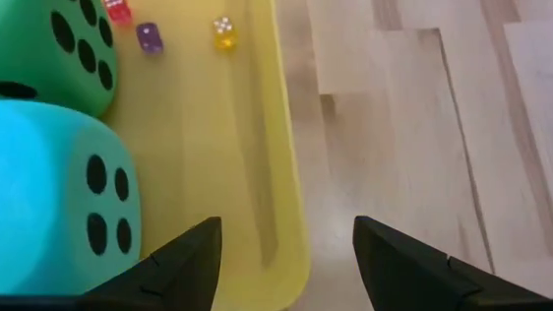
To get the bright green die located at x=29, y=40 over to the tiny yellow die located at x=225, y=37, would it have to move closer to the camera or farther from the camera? Farther
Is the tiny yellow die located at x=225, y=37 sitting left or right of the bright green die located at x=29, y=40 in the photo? Right
